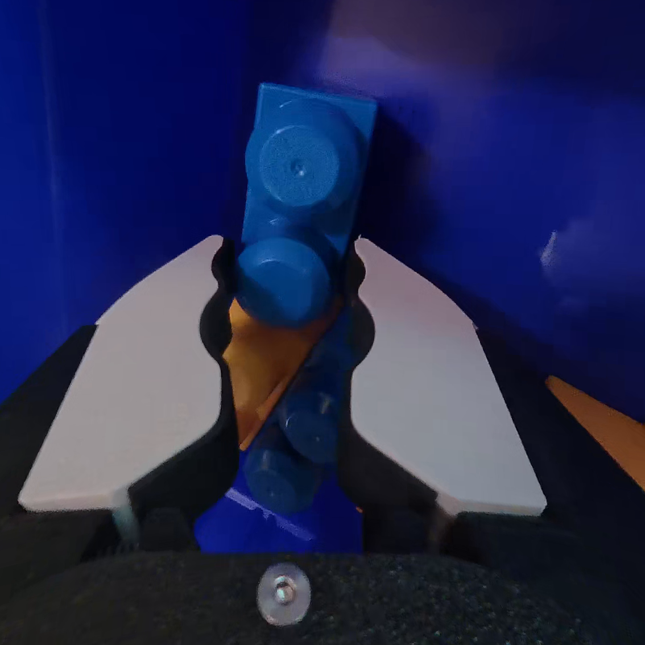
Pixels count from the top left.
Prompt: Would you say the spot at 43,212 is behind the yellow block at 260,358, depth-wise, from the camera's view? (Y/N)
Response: N.

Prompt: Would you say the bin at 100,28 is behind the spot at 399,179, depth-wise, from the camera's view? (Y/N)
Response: N.

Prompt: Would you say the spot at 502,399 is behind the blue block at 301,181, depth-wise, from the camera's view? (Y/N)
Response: N.

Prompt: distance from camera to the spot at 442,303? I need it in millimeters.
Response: 103 millimeters.

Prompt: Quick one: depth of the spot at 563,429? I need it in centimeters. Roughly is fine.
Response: 8 centimeters.

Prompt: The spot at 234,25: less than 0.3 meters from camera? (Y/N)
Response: Y.

